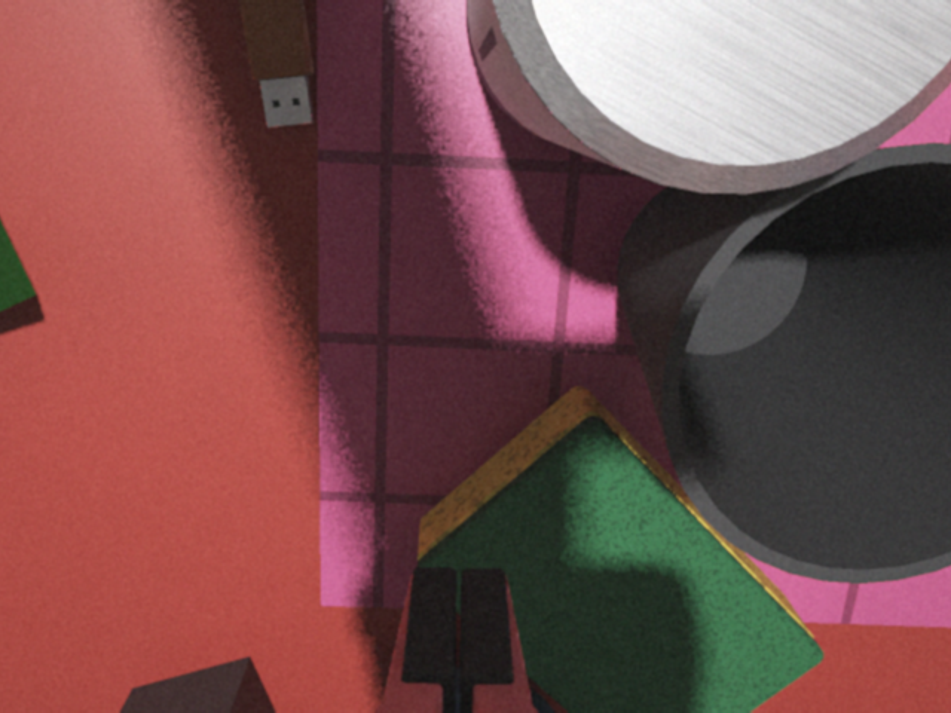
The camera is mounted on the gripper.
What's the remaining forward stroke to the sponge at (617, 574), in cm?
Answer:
~7.8 cm.
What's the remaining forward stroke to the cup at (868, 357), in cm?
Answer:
~7.0 cm.
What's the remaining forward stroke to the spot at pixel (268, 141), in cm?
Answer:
~11.0 cm.
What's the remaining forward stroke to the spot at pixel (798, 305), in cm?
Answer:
~10.5 cm.
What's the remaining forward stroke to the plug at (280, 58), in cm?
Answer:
~10.1 cm.
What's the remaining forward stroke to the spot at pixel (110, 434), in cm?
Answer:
~10.8 cm.
